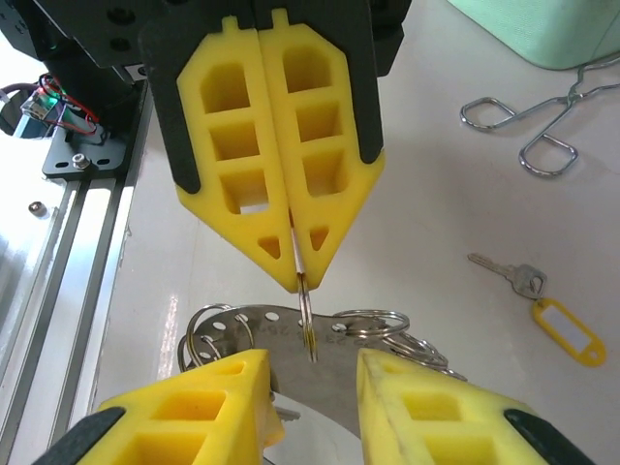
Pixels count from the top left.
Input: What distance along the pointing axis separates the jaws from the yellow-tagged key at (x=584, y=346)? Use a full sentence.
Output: For the fingertips to be even with the yellow-tagged key at (x=584, y=346), the arm must advance 11.1 cm.
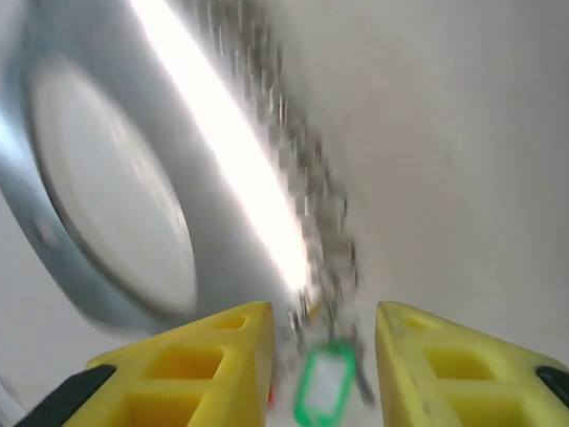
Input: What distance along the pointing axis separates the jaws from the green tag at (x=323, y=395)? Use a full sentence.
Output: For the fingertips to be even with the green tag at (x=323, y=395), the arm must advance 5.5 cm.
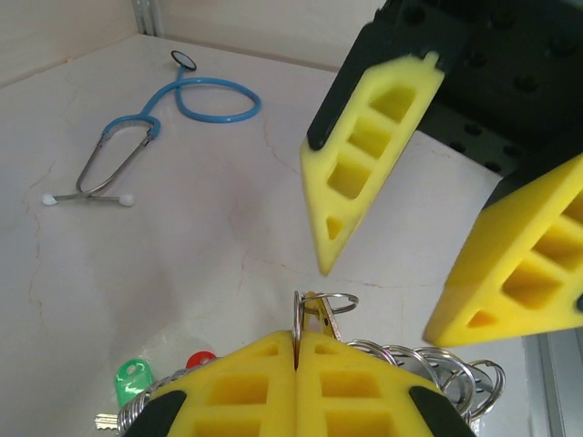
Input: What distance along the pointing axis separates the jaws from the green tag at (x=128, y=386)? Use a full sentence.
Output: For the fingertips to be even with the green tag at (x=128, y=386), the arm must advance 8.0 cm.
